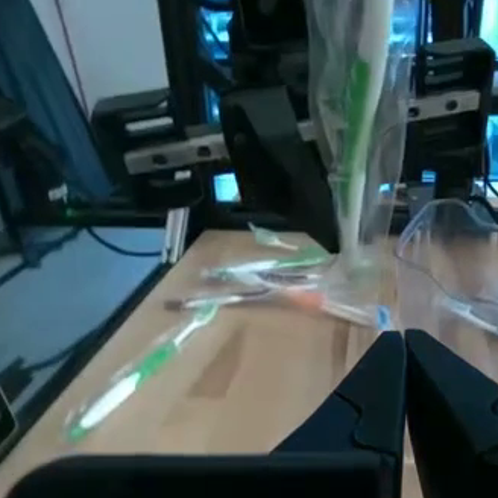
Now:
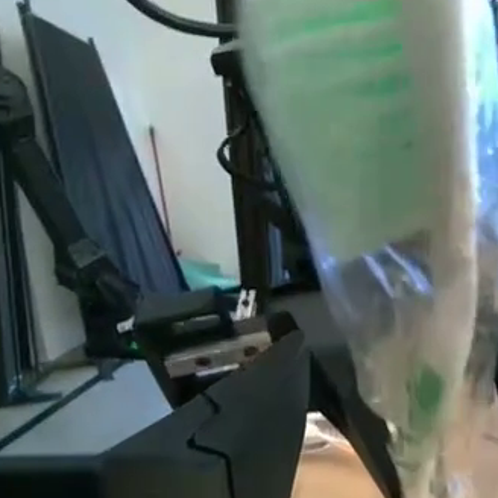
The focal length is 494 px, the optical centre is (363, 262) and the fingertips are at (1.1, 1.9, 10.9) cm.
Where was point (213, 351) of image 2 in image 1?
[168, 150]
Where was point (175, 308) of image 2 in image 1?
[128, 103]
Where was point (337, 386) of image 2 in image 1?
[285, 164]
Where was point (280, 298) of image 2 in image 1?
[231, 94]
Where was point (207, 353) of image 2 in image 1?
[163, 151]
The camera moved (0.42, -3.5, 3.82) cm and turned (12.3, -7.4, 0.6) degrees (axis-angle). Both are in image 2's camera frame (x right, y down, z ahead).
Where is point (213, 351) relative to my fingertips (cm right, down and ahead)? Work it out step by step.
Match in image 1: (168, 150)
Lens distortion: small
With the camera's turn undone = (168, 150) rotated by (-12.3, 7.4, -0.6) degrees = (242, 262)
Disparity in y = 262 - 351 = -89 px
Pixels from centre = 262 - 262 = 0 px
Depth = (focal length * move down - pixels from centre * move ahead) / disparity = (494 * (-3.5) - 0 * 3.82) / (-89) = (-1729 - 0) / (-89) = -1729 / (-89) = 19.4 cm
Right of the camera = (x - centre x) * depth / focal length = (213 - 363) * 19.4 / 494 = -5.9 cm
Down from the camera = (y - centre y) * depth / focal length = (351 - 262) * 19.4 / 494 = 3.5 cm
From the fingertips = (right, down, depth) - fingertips = (-5.9, 3.5, 19.4) - (1.1, 1.9, 10.9) = (-7.0, 1.6, 8.5) cm
Between the fingers? no
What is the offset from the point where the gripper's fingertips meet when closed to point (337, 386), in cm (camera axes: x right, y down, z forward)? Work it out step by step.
Match in image 1: (285, 164)
Lens distortion: small
With the camera's turn undone = (285, 164) rotated by (-12.3, 7.4, -0.6) degrees = (350, 272)
Disparity in y = 272 - 386 = -114 px
Pixels from centre = 272 - 262 = 10 px
Depth = (focal length * move down - pixels from centre * move ahead) / disparity = (494 * (-3.5) - 10 * 3.82) / (-114) = (-1729 - 38.2) / (-114) = -1767.2 / (-114) = 15.5 cm
Right of the camera = (x - centre x) * depth / focal length = (337 - 363) * 15.5 / 494 = -0.8 cm
Down from the camera = (y - centre y) * depth / focal length = (386 - 262) * 15.5 / 494 = 3.9 cm
From the fingertips = (right, down, depth) - fingertips = (-0.8, 3.9, 15.5) - (1.1, 1.9, 10.9) = (-1.9, 2.0, 4.6) cm
Between the fingers? no
